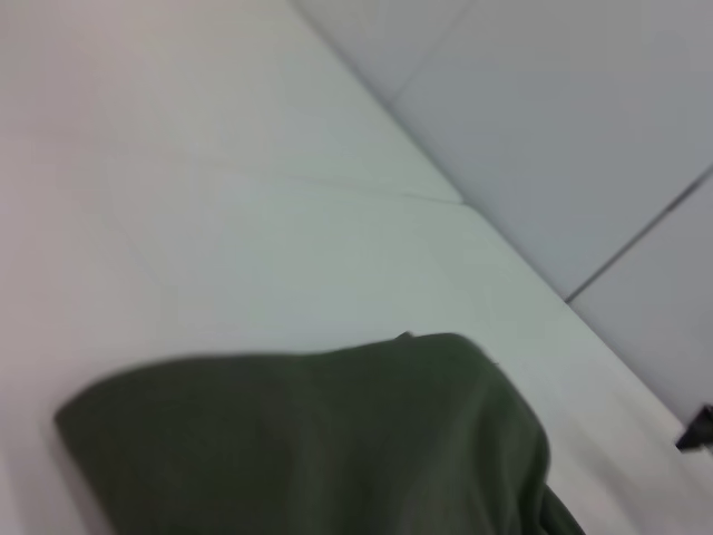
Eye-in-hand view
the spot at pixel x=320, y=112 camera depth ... 768 millimeters.
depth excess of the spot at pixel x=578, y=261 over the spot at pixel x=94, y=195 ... 414 millimeters.
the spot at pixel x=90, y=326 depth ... 315 millimeters.
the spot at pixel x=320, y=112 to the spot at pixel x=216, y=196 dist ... 323 millimeters.
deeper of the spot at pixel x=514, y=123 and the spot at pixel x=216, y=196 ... The spot at pixel x=514, y=123.
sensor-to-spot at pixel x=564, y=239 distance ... 811 millimeters.
